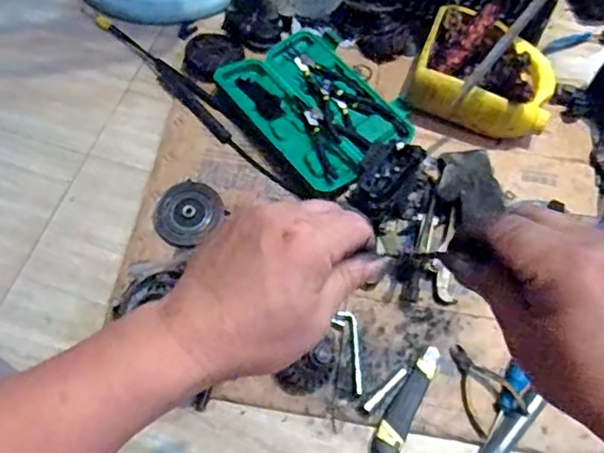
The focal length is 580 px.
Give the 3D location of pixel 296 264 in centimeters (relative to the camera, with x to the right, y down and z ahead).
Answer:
(-0.3, 1.8, 27.9)

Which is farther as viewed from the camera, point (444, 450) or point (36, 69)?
point (36, 69)

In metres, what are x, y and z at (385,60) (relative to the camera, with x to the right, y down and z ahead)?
(0.148, -0.294, 1.030)

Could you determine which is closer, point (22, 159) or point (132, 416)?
point (132, 416)

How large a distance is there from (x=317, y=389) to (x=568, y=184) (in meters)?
0.511

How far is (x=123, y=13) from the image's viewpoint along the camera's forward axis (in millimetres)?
1106

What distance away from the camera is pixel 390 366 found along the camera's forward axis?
0.797 metres

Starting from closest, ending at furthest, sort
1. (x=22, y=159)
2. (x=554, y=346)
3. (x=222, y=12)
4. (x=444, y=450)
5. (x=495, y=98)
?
(x=554, y=346) < (x=444, y=450) < (x=495, y=98) < (x=22, y=159) < (x=222, y=12)

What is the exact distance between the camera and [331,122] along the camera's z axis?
94.6 centimetres

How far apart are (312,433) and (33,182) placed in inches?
23.74

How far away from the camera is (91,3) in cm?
112.0

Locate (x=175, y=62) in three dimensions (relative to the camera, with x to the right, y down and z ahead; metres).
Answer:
(-0.231, -0.299, 1.063)

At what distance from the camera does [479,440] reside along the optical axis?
2.481ft

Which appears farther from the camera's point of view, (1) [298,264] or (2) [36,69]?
(2) [36,69]

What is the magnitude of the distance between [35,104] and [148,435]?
0.615m

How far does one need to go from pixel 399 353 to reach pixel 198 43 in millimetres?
652

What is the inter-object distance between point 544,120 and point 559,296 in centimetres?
73.4

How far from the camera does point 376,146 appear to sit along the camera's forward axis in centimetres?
88.4

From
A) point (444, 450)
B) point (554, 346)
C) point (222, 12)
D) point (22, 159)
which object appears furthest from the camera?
point (222, 12)

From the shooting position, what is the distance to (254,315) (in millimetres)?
276

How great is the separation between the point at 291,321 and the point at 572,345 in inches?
4.95

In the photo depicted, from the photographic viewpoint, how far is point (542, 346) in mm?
266

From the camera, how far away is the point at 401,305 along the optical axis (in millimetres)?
834
